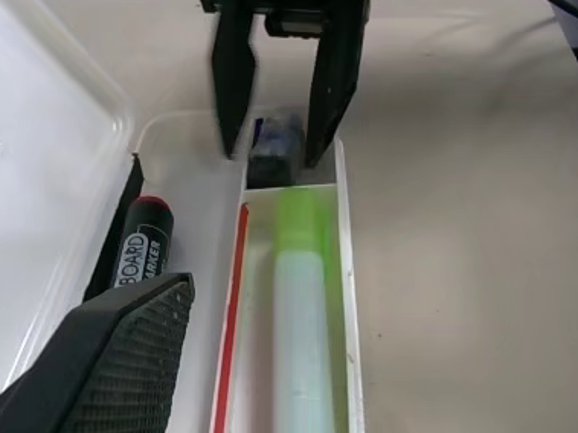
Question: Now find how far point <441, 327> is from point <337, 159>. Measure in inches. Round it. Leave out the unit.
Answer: 3

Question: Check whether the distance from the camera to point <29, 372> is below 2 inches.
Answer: no

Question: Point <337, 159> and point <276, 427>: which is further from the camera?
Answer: point <337, 159>

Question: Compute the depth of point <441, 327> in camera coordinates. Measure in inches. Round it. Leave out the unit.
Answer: 8

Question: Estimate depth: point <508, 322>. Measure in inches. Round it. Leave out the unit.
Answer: 8

